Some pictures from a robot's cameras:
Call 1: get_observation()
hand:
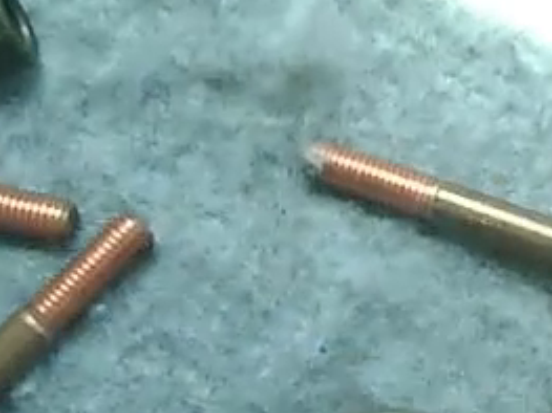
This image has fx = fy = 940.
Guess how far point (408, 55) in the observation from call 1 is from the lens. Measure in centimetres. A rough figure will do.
21 cm
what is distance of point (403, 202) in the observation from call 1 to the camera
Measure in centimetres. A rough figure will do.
20 cm
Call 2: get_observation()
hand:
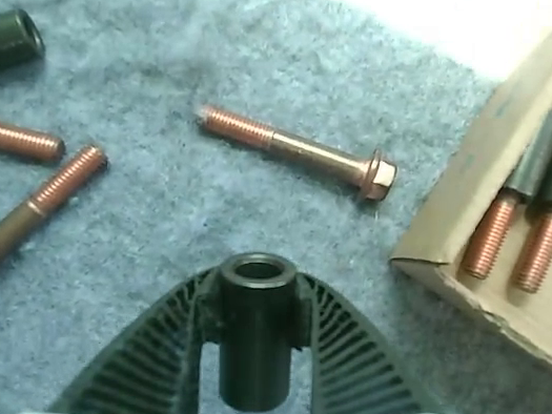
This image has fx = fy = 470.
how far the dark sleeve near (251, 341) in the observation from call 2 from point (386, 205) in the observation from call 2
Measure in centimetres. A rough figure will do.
8 cm
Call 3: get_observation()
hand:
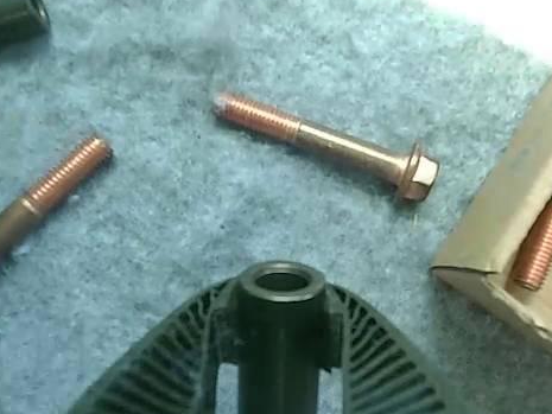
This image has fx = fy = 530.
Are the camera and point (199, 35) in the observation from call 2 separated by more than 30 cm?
no
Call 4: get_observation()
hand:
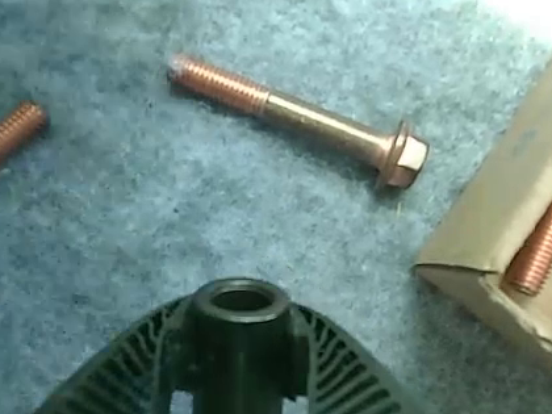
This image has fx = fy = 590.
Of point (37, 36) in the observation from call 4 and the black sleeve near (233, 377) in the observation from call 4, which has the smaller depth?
the black sleeve near (233, 377) in the observation from call 4
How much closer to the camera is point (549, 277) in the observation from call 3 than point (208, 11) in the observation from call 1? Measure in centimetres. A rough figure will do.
5 cm
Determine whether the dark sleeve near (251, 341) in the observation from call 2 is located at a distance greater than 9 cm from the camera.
yes
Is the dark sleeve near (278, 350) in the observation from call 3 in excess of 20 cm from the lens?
no
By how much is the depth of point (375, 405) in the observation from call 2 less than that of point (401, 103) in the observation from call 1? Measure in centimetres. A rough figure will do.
13 cm
